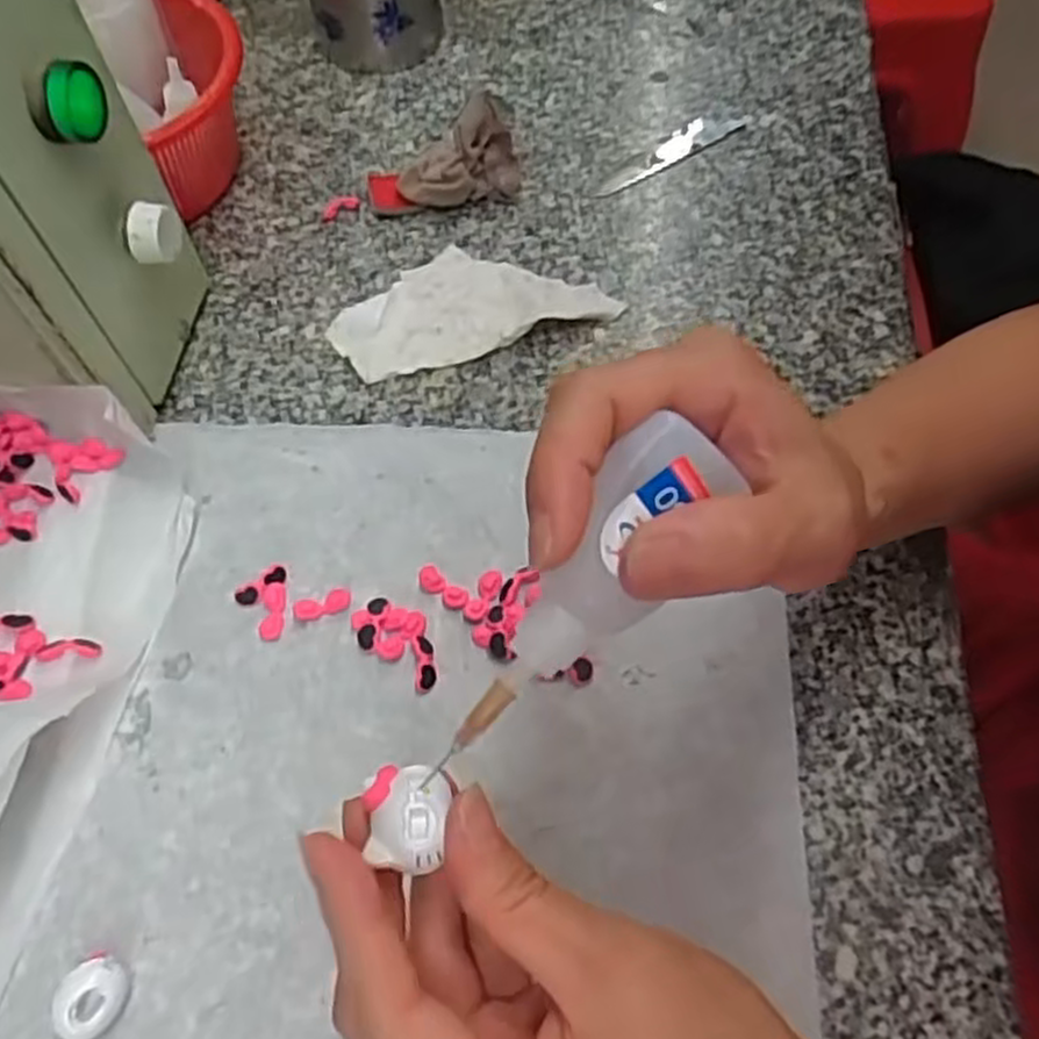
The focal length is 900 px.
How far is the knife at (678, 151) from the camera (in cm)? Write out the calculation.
Edge pixels: (593, 196), (745, 116)
Real span across the view ≈ 9.8 cm
Span in pixels = √((745 − 593)² + (196 − 116)²) = 172 px
Depth = focal length × real span ÷ span in pixels = 900 × 9.8 ÷ 172 = 51.3 cm
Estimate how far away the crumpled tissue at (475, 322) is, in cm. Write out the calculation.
Edge pixels: (343, 356), (593, 284)
Real span across the view ≈ 13.3 cm
Span in pixels = √((593 − 343)² + (356 − 284)²) = 260 px
Depth = focal length × real span ÷ span in pixels = 900 × 13.3 ÷ 260 = 46.0 cm
